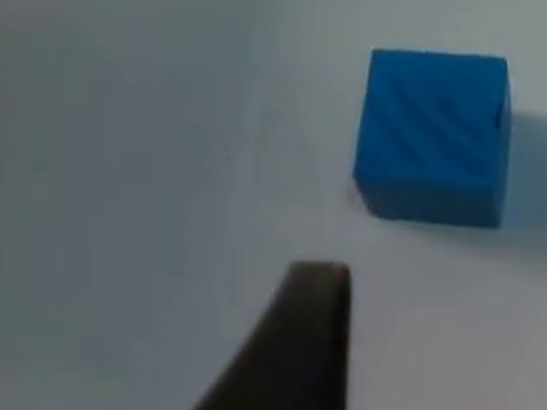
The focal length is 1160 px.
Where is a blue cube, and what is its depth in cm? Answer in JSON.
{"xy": [437, 107], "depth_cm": 40.3}
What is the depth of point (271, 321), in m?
0.098
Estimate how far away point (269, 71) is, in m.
0.476
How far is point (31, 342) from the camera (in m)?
0.432
